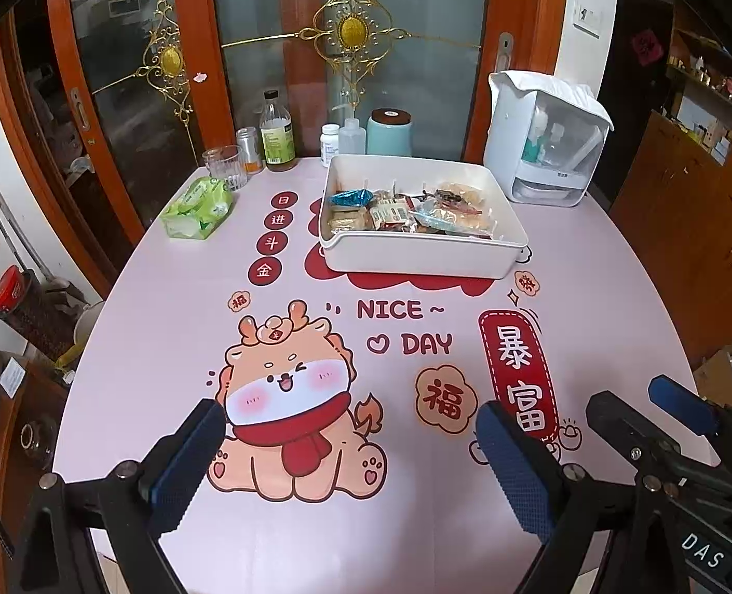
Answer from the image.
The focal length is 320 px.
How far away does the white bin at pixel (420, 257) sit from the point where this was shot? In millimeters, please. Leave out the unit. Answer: 459
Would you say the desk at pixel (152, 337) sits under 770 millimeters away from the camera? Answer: Yes.
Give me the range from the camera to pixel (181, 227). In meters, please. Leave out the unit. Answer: 0.523
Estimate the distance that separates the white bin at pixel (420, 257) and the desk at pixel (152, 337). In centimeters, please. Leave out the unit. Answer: 41.9
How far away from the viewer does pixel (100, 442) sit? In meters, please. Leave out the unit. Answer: 0.289
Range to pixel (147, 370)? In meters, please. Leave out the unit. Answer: 0.368
